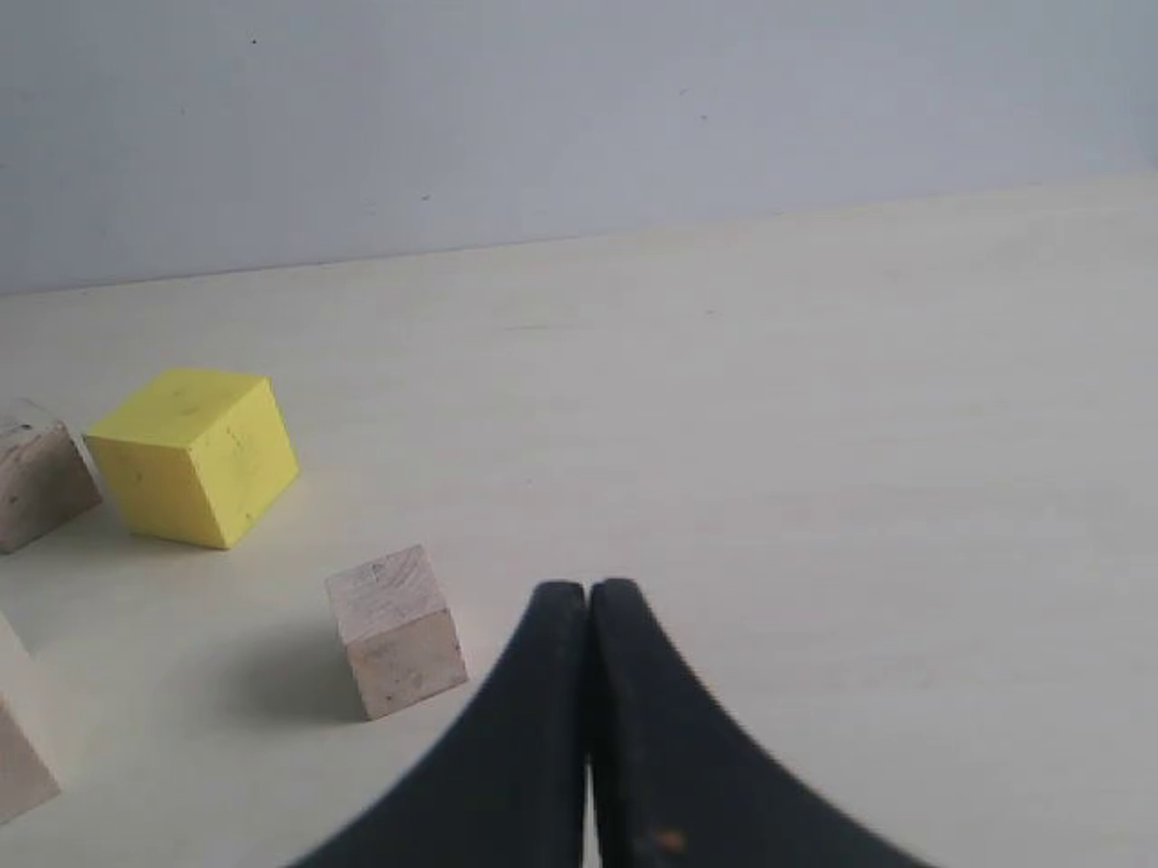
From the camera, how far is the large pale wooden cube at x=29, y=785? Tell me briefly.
About 31.6 cm from the camera.

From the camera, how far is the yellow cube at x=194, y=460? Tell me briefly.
About 39.4 cm from the camera.

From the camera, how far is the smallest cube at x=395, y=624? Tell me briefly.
About 31.6 cm from the camera.

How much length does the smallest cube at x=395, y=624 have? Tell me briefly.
Roughly 5.4 cm at its longest.

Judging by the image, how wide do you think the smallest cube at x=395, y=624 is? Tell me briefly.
Best guess: 3.7 cm.

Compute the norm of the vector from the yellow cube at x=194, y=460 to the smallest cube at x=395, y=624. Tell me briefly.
approx 14.0 cm

